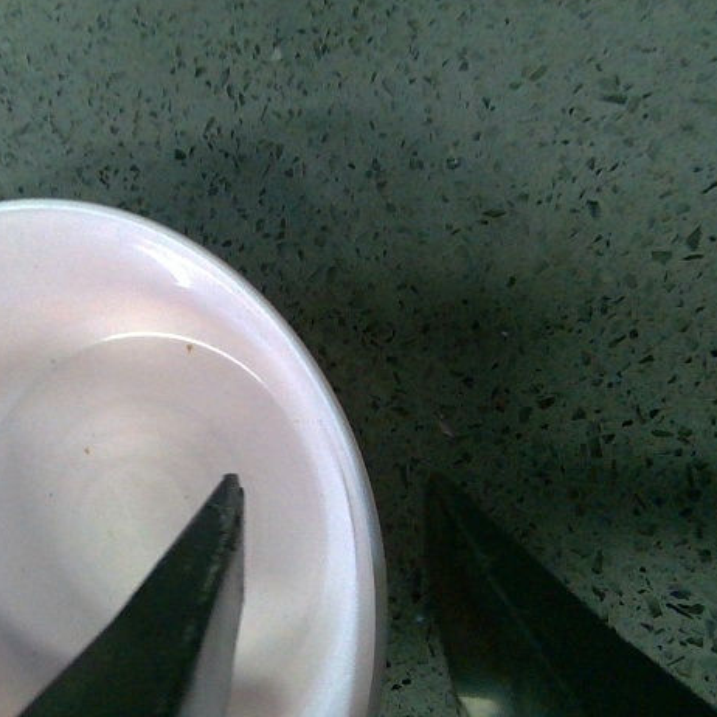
Query: How far ahead, along the approach direction, is the plate at column 24, row 391 from the gripper fingers (centimeters)?
Result: 4.1
Query: How far to the left or right of where the gripper is pointing is the plate at column 24, row 391 (centimeters)? Positive means right.
Result: -6.7
